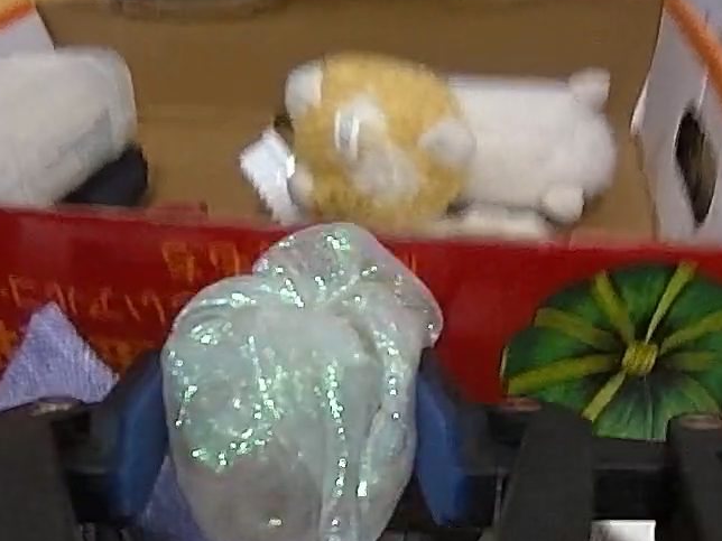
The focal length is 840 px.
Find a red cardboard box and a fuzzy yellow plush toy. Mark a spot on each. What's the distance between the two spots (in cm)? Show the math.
Red cardboard box: at (676, 295), depth ≈ 15.8 cm
Fuzzy yellow plush toy: at (383, 143), depth ≈ 23.6 cm
Offset across the image ≈ 6.3 cm
Depth offset = 23.6 − 15.8 = 7.8 cm
Straight-line distance = √(offset across the image² + depth offset²) = √(6.3² + 7.8²) = 10.0 cm
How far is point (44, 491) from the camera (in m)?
0.076
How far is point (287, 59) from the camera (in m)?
0.407
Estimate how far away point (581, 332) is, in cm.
16.9
